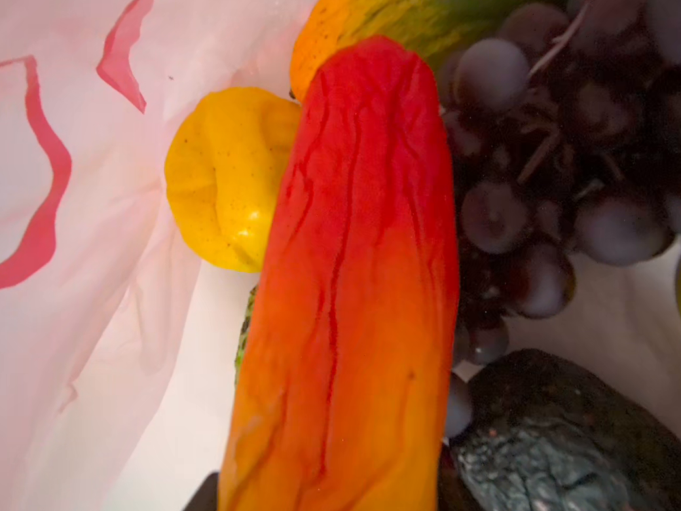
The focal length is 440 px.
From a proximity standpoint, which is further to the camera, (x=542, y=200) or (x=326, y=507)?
(x=542, y=200)

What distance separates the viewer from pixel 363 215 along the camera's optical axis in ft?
0.26

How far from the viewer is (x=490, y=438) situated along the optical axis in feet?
0.41

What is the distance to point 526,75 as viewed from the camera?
0.11 metres

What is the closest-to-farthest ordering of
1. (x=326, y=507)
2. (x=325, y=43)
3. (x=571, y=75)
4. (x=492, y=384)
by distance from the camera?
(x=326, y=507) < (x=571, y=75) < (x=492, y=384) < (x=325, y=43)

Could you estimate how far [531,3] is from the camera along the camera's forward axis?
0.12m

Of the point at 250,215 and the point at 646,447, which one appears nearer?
the point at 646,447

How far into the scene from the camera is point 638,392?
0.14 meters

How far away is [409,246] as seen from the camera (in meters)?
0.08

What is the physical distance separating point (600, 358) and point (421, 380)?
0.344 feet

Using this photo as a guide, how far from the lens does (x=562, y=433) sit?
0.375 ft

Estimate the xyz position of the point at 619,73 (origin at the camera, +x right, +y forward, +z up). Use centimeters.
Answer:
(6.3, 10.0, 3.9)

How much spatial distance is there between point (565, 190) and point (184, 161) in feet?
0.46

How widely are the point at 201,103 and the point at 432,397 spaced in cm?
14.8

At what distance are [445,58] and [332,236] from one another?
3.09 inches

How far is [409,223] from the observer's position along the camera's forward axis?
0.270ft

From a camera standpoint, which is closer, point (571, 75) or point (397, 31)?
point (571, 75)

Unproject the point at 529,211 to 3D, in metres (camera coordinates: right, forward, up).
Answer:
(0.047, 0.112, 0.010)

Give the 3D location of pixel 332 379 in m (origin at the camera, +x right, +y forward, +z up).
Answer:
(-0.001, 0.071, -0.019)

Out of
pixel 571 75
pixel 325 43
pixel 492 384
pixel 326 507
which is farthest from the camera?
pixel 325 43

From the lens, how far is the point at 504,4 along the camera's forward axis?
0.13 meters

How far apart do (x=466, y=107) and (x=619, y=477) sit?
9.3 centimetres
